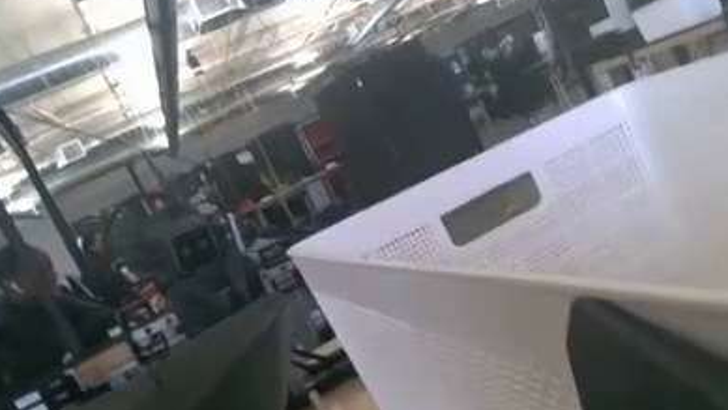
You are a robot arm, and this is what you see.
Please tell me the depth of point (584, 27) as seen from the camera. approximately 441 centimetres
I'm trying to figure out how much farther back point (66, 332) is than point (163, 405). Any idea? approximately 238 centimetres
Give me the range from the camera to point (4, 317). approximately 243 centimetres
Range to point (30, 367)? approximately 242 centimetres
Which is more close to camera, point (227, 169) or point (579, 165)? point (579, 165)
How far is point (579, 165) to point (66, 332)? approximately 247 centimetres
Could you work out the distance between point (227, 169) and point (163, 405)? approximately 519 centimetres
